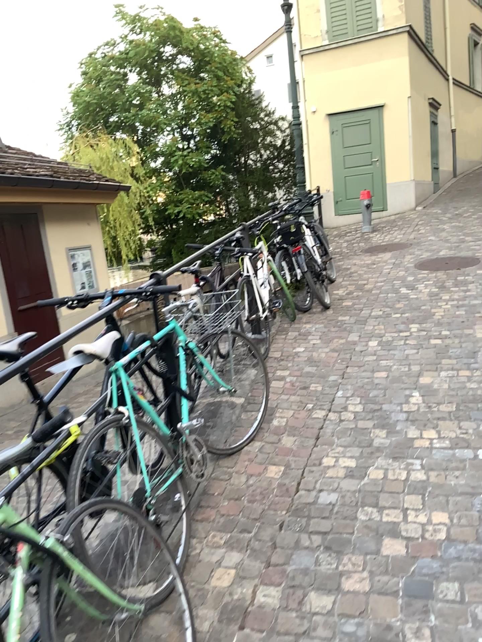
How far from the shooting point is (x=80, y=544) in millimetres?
1706

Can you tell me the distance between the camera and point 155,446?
2.18m

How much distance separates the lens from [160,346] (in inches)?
101

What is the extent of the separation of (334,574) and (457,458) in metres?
0.97

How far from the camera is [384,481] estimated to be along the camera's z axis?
2479 millimetres

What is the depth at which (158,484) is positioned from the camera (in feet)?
6.91

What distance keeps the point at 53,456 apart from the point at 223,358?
4.71ft

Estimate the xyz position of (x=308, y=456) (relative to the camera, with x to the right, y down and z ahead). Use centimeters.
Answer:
(35, 71, 279)

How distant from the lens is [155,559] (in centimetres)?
208

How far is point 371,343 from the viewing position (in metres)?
4.27

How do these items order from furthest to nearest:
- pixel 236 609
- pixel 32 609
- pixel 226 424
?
pixel 226 424 > pixel 236 609 > pixel 32 609

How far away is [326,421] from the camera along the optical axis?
10.3 ft

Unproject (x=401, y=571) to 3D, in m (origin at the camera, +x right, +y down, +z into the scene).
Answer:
(0.58, 0.91, 1.93)

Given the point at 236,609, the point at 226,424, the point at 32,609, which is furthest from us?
the point at 226,424

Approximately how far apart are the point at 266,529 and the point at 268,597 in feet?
1.23

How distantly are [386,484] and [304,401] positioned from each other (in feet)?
3.40

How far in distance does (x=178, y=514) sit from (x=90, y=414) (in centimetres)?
70

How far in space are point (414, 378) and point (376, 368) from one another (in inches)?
12.2

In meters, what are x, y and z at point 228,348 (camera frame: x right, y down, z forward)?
(-0.08, 0.17, 3.03)

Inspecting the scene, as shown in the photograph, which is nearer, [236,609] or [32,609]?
[32,609]

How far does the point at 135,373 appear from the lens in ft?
7.58
